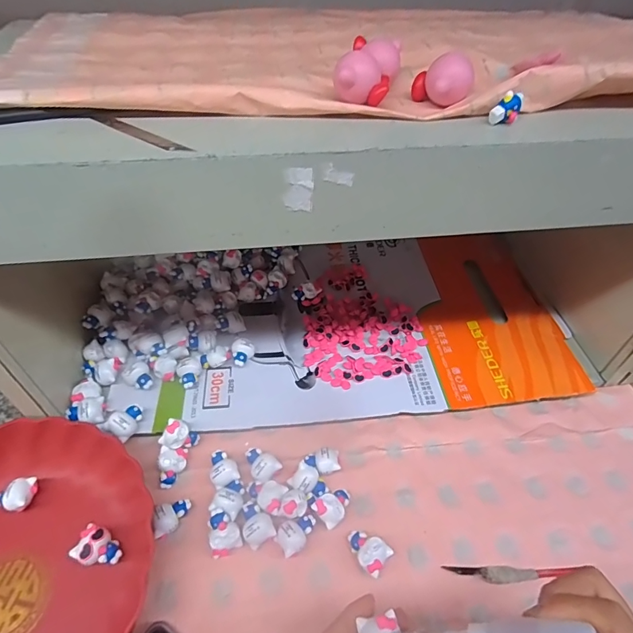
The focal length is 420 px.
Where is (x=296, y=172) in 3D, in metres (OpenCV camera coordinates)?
(-0.011, -0.079, 0.228)

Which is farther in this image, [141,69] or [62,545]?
[62,545]

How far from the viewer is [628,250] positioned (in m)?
0.387

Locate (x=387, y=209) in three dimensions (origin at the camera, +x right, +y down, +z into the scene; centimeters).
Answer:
(4.4, -6.6, 25.5)

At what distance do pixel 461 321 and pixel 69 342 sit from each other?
0.434 m

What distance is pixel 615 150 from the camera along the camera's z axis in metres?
0.247

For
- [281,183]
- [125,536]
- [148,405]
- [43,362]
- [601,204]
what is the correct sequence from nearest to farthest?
[281,183]
[601,204]
[125,536]
[43,362]
[148,405]

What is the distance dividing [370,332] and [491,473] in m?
0.189

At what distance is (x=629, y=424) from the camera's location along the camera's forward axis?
0.429 m

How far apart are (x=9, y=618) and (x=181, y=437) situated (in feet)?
0.553

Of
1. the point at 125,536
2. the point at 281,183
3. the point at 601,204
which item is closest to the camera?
the point at 281,183

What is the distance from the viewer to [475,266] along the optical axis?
1.865 feet

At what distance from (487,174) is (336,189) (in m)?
0.092

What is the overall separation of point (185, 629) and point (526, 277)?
1.745 ft

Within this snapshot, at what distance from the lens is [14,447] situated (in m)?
0.362

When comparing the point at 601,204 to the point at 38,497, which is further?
the point at 38,497

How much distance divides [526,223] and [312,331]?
263 millimetres

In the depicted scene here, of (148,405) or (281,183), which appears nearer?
(281,183)

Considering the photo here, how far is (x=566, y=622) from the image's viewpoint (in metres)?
0.206

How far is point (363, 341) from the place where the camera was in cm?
47.6

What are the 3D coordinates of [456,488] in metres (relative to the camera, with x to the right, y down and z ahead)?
(0.129, 0.159, 0.383)

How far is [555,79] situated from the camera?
0.251m

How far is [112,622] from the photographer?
11.78 inches
